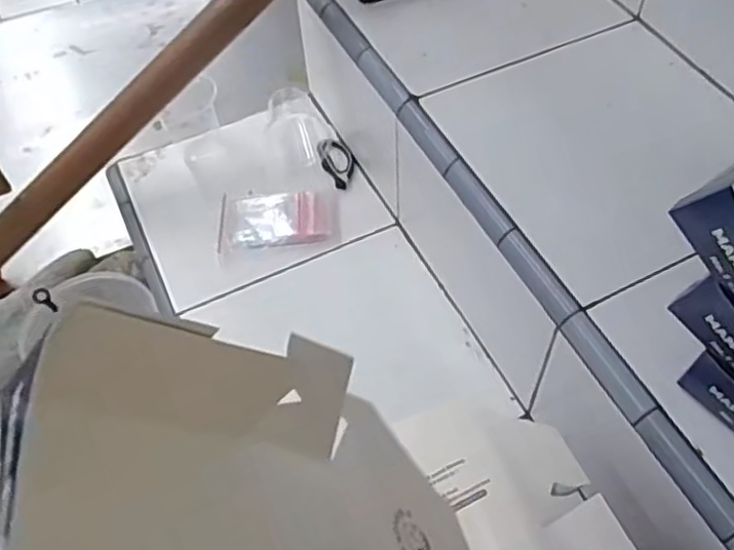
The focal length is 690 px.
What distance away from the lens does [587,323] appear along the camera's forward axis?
56.4 centimetres

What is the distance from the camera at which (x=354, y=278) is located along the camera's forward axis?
2.737 feet

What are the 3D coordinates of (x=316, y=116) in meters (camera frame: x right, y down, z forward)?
(-0.069, -0.218, 0.962)

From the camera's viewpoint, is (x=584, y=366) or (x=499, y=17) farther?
(x=499, y=17)

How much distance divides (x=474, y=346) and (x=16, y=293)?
684mm

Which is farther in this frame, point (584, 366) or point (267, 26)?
point (267, 26)

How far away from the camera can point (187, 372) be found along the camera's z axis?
0.331 meters

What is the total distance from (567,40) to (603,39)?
4.0cm

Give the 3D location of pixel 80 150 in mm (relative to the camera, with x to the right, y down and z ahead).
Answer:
(-348, -152, 871)

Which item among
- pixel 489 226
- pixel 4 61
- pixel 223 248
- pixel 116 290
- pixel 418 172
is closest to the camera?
pixel 489 226

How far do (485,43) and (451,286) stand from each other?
281 millimetres

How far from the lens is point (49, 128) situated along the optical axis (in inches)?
50.98

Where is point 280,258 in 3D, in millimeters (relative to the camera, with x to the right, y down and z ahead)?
(-105, -21, 863)

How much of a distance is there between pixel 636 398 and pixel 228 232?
0.546 meters

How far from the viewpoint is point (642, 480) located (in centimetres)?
54.6

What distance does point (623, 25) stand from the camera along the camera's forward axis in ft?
2.477

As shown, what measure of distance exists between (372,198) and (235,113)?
1.496ft

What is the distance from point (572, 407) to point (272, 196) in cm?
47.8

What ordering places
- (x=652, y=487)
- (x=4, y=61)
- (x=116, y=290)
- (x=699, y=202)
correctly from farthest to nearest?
(x=4, y=61), (x=116, y=290), (x=652, y=487), (x=699, y=202)

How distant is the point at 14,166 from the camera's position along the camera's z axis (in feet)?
4.173

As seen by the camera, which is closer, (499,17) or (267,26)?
(499,17)

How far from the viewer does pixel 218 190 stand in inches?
37.22

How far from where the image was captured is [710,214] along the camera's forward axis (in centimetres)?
39.7
